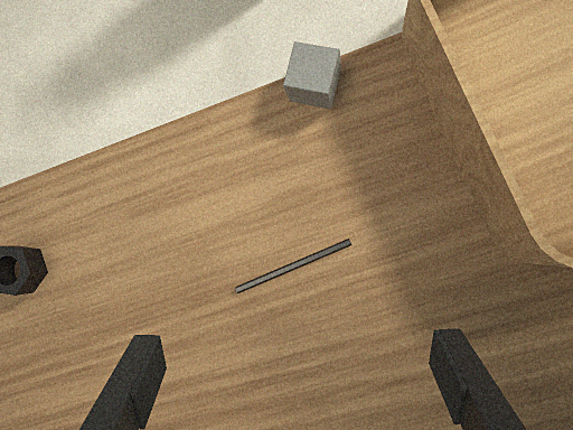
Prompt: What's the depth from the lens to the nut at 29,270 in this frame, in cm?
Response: That's 22.3 cm.

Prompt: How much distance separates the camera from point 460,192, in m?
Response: I'd say 0.201 m.

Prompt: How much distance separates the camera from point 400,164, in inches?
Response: Close to 8.1 in.

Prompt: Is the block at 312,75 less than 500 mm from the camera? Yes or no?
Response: Yes.

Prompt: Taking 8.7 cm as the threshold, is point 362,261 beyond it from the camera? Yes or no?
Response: Yes.

